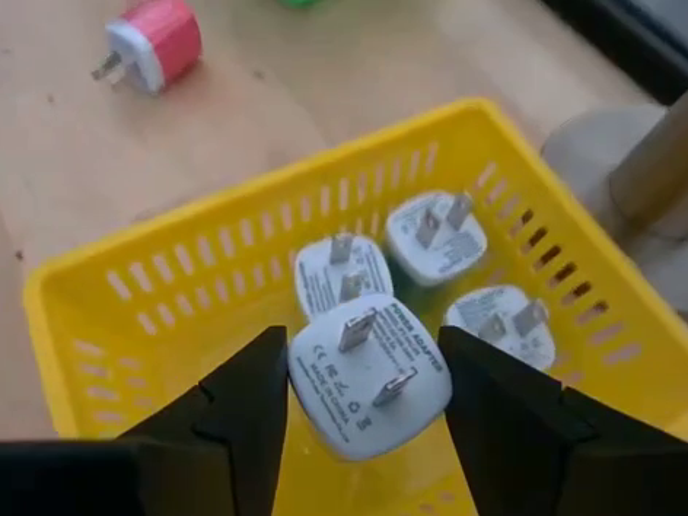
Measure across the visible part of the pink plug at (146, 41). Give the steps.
Physical span: about 4.2 cm
Opposite edges: (105, 31), (199, 56)
Span in the image = sqrt((199 - 105)^2 + (56 - 31)^2) = 97 px
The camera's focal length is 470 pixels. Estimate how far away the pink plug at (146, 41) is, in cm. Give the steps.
Depth = focal length * physical span / span in the image = 470 * 4.2 / 97 = 20.4 cm
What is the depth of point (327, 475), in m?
0.155
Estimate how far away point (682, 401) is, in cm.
11.7
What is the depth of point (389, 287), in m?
0.147
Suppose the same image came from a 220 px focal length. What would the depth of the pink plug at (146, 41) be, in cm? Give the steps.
Depth = focal length * physical span / span in the image = 220 * 4.2 / 97 = 9.5 cm
